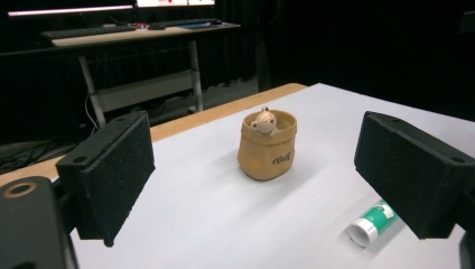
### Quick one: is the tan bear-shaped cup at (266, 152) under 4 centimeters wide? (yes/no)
no

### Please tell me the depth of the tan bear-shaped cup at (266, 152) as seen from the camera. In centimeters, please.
32.7 centimeters

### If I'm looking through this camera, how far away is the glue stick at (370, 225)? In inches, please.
9.8 inches

